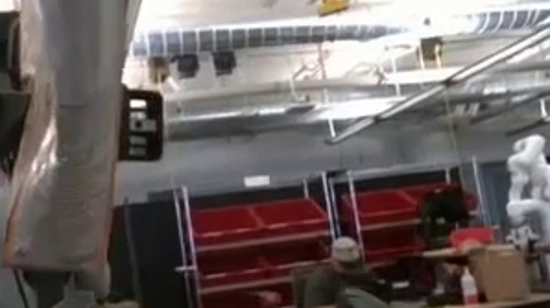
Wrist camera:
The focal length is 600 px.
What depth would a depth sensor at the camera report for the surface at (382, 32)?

Looking through the camera, the surface at (382, 32) is about 4.18 m away.

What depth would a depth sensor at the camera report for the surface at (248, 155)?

Looking through the camera, the surface at (248, 155) is about 4.89 m away.

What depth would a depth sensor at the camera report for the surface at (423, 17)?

Looking through the camera, the surface at (423, 17) is about 4.20 m away.

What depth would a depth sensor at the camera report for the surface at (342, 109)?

Looking through the camera, the surface at (342, 109) is about 5.06 m away.

